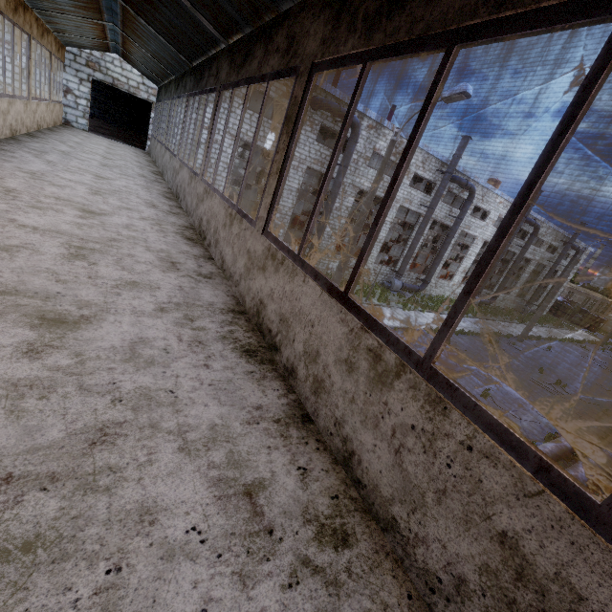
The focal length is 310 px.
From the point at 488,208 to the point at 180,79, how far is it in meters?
30.1

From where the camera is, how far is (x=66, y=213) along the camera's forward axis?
405 centimetres

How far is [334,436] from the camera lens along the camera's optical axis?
1.94 metres

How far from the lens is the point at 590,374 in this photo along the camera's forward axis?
25.2 m

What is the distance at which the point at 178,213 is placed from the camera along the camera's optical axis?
614cm

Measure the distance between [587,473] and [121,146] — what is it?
69.1 ft

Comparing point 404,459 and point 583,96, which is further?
point 404,459

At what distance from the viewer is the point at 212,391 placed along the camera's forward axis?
6.73ft

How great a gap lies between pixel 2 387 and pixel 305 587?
1.74m

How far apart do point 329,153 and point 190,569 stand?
2164cm

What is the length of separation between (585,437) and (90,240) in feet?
52.9

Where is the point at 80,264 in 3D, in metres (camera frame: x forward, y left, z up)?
(2.97, 2.19, 0.40)

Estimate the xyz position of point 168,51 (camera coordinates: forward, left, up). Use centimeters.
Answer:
(747, 335, 622)

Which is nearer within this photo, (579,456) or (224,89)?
(224,89)

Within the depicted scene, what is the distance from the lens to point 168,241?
4453 mm

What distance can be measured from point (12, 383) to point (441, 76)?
2.72m

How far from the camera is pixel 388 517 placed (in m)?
1.55

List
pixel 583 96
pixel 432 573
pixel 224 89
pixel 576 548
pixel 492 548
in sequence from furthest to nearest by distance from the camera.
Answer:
pixel 224 89
pixel 432 573
pixel 492 548
pixel 583 96
pixel 576 548

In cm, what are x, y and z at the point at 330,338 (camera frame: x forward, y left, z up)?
(206, -16, -22)

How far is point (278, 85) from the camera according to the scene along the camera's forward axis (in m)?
16.6

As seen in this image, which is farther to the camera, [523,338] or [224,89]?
[523,338]

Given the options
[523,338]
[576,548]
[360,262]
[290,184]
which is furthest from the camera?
[523,338]

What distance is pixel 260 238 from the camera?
10.3 ft
